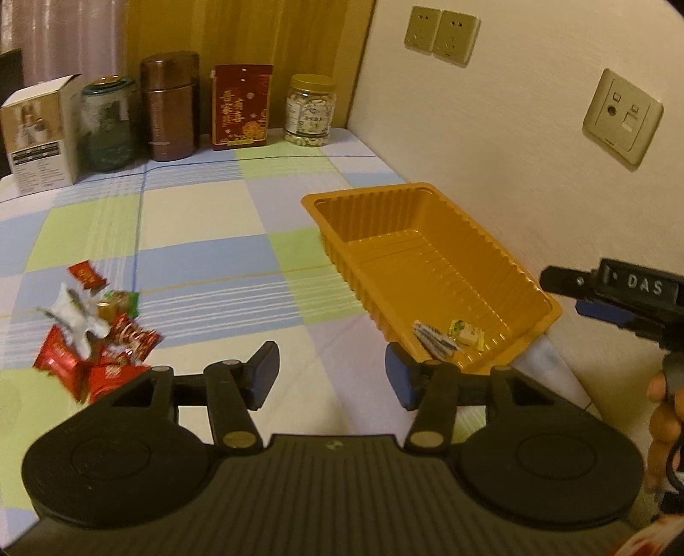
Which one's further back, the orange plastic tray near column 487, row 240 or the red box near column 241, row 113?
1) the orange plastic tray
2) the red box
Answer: 2
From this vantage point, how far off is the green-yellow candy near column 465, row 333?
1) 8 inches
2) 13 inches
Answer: 2
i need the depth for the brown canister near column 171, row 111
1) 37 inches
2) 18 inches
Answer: 2
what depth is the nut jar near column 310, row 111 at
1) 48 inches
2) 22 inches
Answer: 2
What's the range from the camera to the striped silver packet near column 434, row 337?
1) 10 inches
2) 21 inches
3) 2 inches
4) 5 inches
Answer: 1
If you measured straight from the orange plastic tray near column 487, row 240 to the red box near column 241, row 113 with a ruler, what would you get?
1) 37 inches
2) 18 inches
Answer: 2
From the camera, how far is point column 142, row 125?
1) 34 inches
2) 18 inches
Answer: 2
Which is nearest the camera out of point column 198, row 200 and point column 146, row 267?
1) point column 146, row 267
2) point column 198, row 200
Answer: 1
